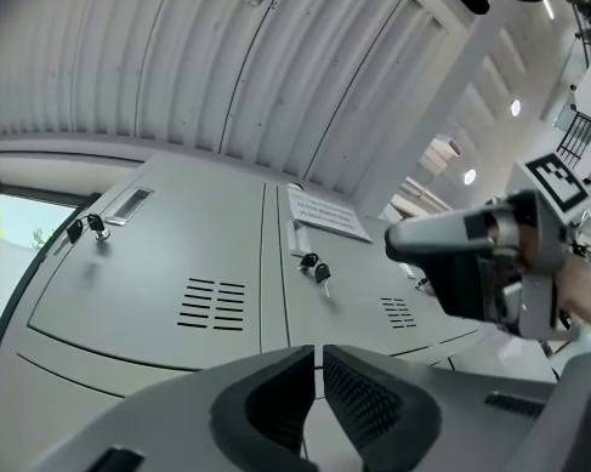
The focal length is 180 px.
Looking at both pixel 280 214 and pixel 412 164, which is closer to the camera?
pixel 280 214

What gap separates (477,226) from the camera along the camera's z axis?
0.10 m

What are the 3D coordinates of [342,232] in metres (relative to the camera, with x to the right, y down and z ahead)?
(0.105, -0.009, 0.399)

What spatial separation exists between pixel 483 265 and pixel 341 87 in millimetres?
1521

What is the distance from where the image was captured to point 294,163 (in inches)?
58.80

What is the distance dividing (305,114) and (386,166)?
74.2 cm

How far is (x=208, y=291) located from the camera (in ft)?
0.64

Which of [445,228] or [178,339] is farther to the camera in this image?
[178,339]

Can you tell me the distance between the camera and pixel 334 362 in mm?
84

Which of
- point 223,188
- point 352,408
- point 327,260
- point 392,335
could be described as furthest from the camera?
point 223,188

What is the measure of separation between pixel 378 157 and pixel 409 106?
1.632 ft

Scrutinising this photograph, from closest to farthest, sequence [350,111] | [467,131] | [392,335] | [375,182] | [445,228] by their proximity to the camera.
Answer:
1. [445,228]
2. [392,335]
3. [350,111]
4. [375,182]
5. [467,131]

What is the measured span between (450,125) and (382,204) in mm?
3815

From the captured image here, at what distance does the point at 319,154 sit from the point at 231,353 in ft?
5.07

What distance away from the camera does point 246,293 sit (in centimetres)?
21.1

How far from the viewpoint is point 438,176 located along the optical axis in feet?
12.89

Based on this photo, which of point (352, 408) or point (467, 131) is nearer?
point (352, 408)

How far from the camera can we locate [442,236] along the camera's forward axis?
0.376ft

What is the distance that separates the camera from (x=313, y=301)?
9.22 inches

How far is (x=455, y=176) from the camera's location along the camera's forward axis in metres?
3.85

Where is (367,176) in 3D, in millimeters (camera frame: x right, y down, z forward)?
(622, -542, 1531)

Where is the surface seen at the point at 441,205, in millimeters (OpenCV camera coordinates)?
(4146, -992, 4337)

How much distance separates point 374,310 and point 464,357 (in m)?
0.24
